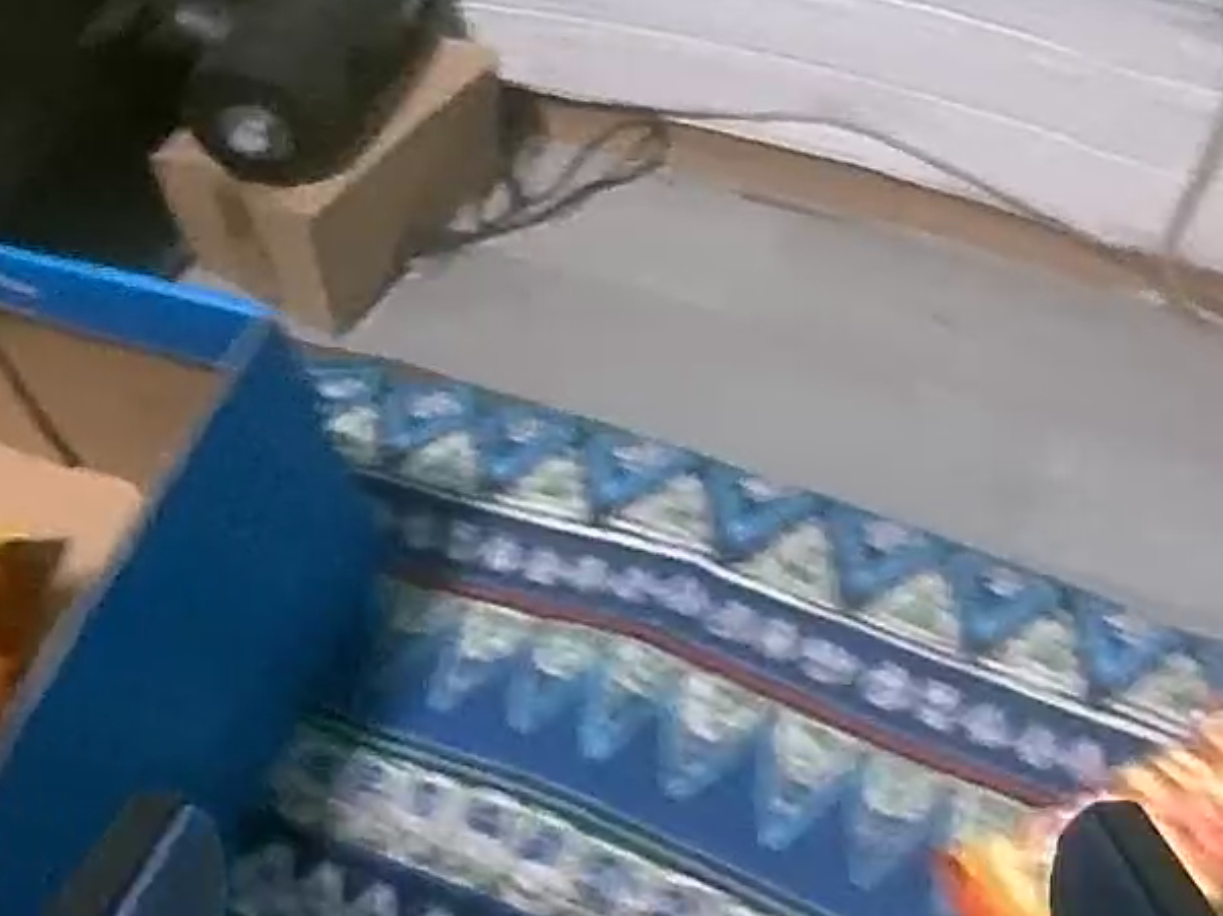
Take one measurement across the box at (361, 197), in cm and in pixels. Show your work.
Actual size ≈ 25.9 cm
Edge pixels: (193, 254), (501, 150)
Apparent size = sqrt((501 - 193)^2 + (254 - 150)^2) = 325 px
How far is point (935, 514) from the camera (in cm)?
79.3
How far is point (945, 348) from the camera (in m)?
0.86
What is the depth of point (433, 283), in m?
0.94
